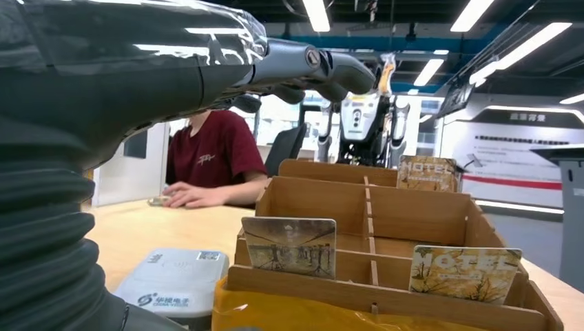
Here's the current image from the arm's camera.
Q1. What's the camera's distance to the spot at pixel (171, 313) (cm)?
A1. 21.8 cm

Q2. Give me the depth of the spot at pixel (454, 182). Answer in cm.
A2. 28.1 cm

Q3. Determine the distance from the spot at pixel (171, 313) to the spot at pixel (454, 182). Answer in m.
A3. 0.267 m

